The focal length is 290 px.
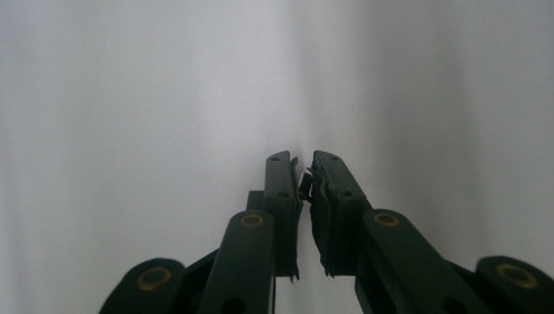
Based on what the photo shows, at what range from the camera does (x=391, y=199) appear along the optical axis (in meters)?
0.118

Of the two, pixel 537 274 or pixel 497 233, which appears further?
pixel 497 233

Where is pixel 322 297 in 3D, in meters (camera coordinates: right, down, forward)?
(0.019, 0.059, 0.118)

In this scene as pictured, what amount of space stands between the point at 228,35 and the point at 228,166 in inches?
2.20

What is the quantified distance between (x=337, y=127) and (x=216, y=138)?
5.1cm

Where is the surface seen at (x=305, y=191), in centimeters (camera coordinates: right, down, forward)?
(1.0, 1.2, 9.6)

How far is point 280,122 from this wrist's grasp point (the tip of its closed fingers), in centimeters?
2.4

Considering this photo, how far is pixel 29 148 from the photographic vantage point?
12.2 cm

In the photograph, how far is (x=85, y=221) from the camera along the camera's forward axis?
0.121 m

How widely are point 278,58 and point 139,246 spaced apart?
0.100 m

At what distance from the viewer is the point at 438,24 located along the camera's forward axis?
0.119 meters

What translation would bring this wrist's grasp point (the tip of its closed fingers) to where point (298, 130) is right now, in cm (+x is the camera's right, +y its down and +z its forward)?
(0.0, -1.8, 0.7)

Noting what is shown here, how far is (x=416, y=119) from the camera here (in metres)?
0.119

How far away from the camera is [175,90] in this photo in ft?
0.397

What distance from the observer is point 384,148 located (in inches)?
4.68

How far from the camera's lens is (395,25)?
120 mm

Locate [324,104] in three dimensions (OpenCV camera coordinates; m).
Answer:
(0.020, -0.022, 0.120)

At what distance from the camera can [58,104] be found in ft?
0.400

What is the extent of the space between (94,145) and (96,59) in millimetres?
37

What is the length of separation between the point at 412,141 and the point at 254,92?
0.070m

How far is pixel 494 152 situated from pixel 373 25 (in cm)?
7.4

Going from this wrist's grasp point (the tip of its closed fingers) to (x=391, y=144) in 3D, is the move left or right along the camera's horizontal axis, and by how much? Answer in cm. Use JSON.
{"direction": "right", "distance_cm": 3.9}

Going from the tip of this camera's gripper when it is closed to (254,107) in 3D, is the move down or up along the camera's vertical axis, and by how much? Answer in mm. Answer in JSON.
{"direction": "up", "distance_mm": 27}

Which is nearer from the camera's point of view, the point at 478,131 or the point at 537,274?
the point at 537,274

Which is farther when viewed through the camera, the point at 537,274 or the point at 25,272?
the point at 25,272
